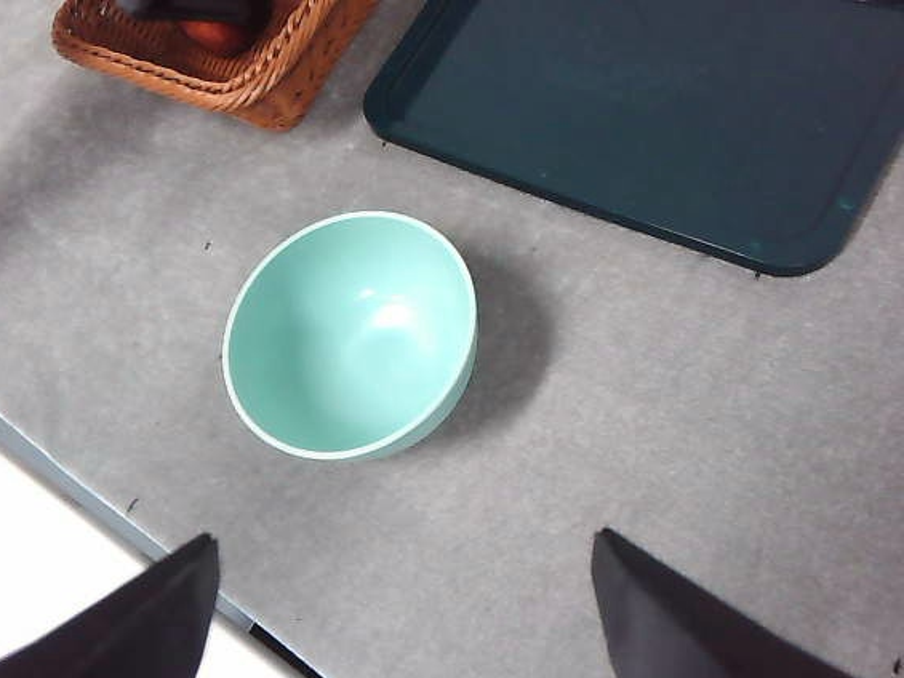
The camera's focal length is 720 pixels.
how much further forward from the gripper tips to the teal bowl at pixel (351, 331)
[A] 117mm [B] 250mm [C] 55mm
[B]
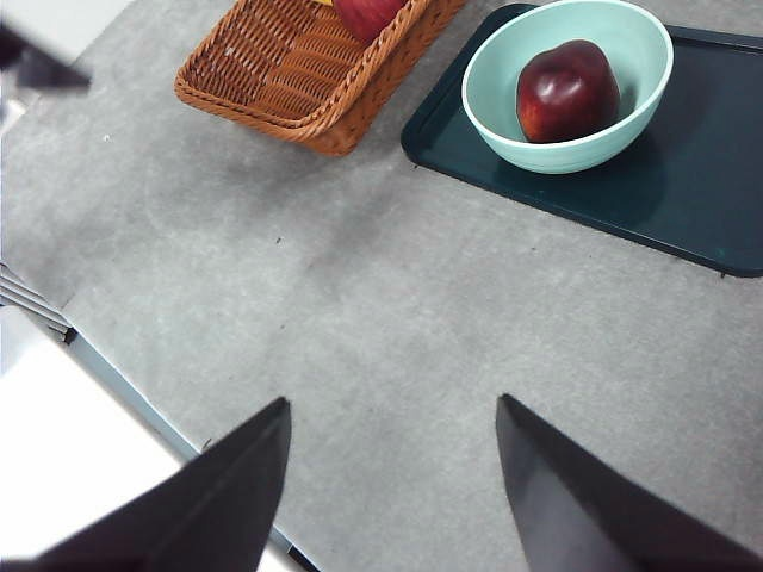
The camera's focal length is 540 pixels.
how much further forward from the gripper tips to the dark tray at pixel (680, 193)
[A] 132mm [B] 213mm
[B]
